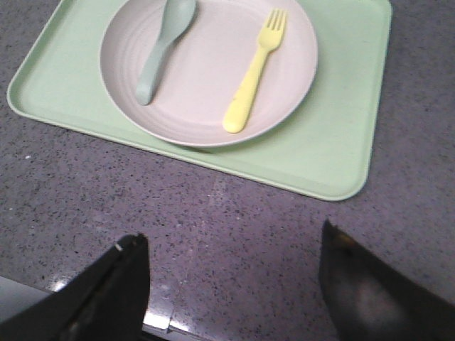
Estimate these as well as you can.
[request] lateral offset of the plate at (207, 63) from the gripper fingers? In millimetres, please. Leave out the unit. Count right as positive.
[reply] -25
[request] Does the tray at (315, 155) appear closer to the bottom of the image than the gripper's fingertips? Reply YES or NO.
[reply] NO.
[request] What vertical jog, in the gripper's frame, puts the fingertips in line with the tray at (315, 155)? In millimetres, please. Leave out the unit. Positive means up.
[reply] -44
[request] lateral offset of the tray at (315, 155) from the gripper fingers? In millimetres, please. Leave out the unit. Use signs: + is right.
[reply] 84
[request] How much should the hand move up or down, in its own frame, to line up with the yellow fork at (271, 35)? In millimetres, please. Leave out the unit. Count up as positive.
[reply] 66
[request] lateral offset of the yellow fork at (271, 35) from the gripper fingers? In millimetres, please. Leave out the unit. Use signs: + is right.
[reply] 47
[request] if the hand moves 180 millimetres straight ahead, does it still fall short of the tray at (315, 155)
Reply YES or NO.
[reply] YES.
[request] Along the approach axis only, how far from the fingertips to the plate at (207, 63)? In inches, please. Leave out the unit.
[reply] 12.0
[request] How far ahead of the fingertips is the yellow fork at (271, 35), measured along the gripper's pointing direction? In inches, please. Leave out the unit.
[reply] 12.8
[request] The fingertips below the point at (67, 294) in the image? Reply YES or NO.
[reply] NO.
